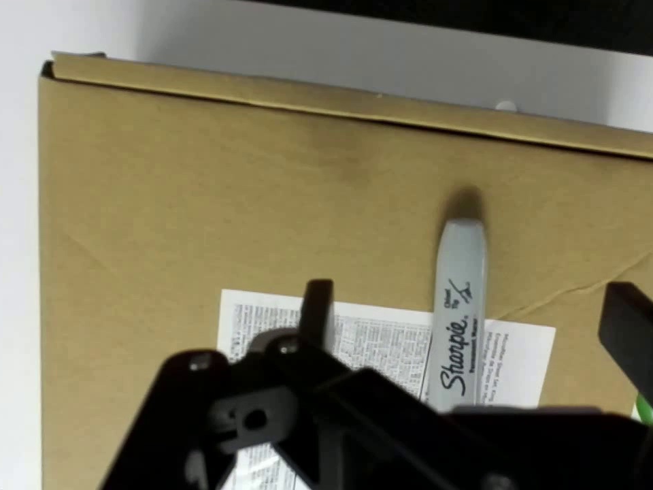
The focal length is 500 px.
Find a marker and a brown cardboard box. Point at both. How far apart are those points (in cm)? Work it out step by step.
Marker: pixel (462, 257), depth ≈ 18.7 cm
Brown cardboard box: pixel (241, 182), depth ≈ 18.6 cm
Gap across the image ≈ 8.7 cm
Depth gap = 18.7 - 18.6 = 0.1 cm
Distance = √(gap across the image² + depth gap²) = √(8.7² + 0.1²) = 8.7 cm
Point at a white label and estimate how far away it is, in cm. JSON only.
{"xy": [383, 334], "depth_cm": 20.4}
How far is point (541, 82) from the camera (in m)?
0.270
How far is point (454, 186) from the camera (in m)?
0.192
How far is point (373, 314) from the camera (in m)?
0.201
